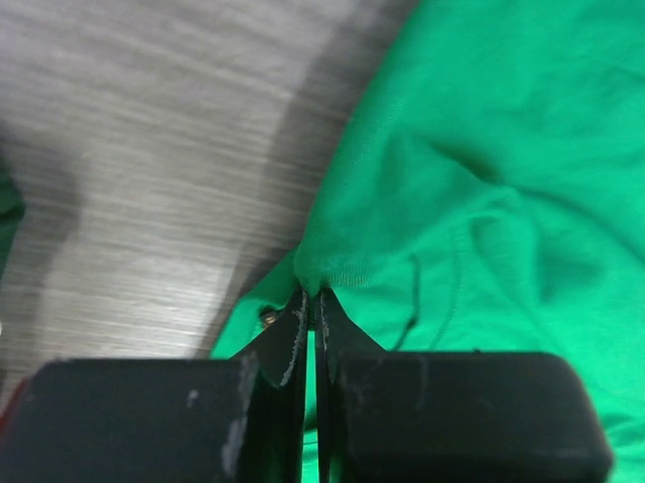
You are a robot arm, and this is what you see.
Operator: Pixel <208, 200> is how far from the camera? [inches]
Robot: The camera is 5.3 in from pixel <208, 200>.
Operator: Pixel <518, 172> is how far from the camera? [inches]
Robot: The camera is 6.0 in from pixel <518, 172>.
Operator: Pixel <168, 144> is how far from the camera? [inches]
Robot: The camera is 4.8 in from pixel <168, 144>.
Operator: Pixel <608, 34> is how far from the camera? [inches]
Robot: The camera is 5.1 in from pixel <608, 34>.
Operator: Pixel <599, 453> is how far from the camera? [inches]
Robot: The camera is 1.2 in from pixel <599, 453>.
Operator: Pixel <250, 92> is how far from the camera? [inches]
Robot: The camera is 4.7 in from pixel <250, 92>.
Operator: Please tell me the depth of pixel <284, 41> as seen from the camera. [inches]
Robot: Around 4.5 in.
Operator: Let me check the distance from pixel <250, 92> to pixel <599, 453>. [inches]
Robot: Somewhere around 4.6 in.
